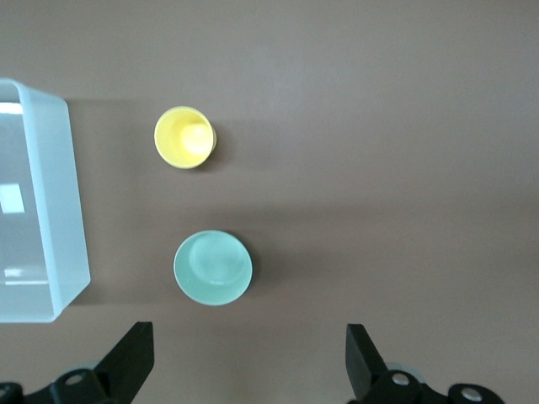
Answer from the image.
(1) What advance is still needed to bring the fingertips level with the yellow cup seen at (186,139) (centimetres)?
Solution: 34.2cm or so.
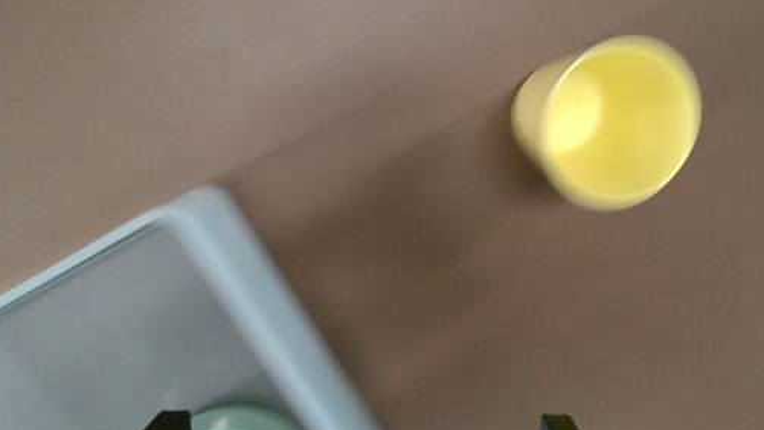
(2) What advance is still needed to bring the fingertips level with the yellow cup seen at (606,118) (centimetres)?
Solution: 18.6cm or so.
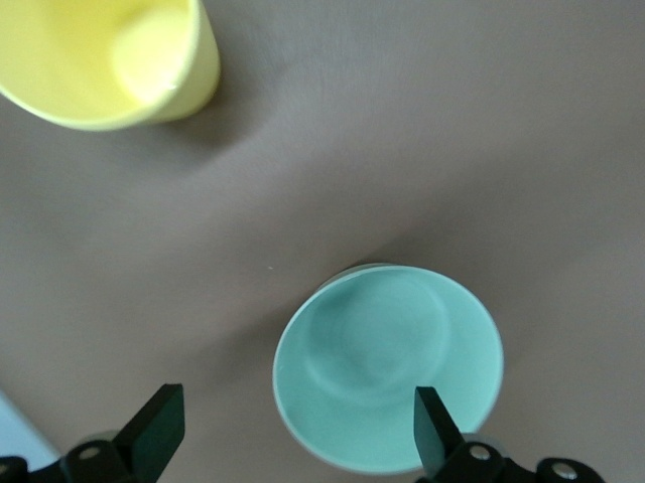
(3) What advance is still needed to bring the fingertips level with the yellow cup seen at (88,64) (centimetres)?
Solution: 2.1cm or so.
